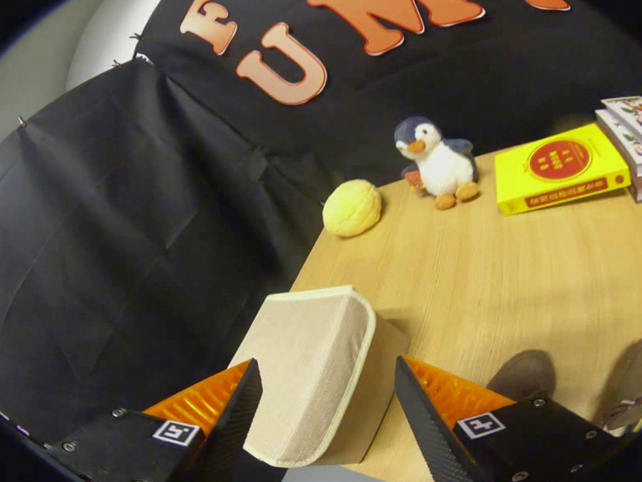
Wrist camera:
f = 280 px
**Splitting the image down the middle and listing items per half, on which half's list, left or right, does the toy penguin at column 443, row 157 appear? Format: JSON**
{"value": "right"}

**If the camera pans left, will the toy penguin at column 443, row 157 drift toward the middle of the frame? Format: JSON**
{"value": "no"}

